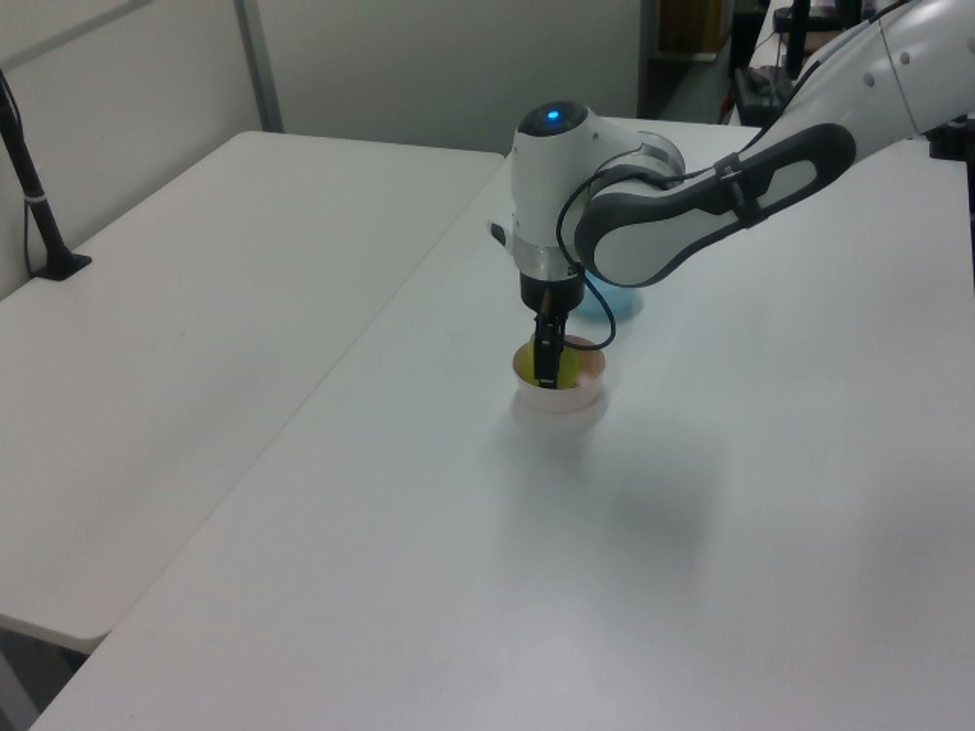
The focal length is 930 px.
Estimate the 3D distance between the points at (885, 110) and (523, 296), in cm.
42.4
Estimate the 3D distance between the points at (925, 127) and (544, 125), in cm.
33.9
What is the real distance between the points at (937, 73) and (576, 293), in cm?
41.8
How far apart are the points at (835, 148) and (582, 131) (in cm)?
23.4
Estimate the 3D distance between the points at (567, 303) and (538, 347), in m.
0.059
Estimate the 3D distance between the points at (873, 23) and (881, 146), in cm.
10.4
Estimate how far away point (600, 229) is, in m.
0.858
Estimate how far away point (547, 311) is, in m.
1.048
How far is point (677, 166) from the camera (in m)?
0.924
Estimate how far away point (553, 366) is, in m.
1.063
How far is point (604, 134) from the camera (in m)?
0.909
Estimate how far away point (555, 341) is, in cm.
104.3
